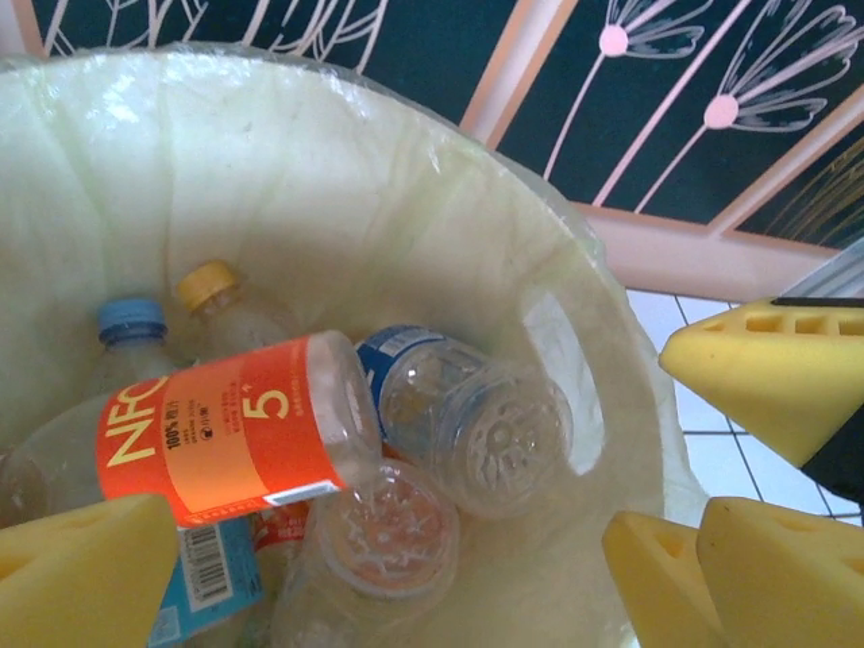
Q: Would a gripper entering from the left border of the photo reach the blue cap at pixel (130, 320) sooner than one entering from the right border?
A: yes
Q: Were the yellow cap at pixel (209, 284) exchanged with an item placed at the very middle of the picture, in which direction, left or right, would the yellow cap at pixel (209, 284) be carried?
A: right
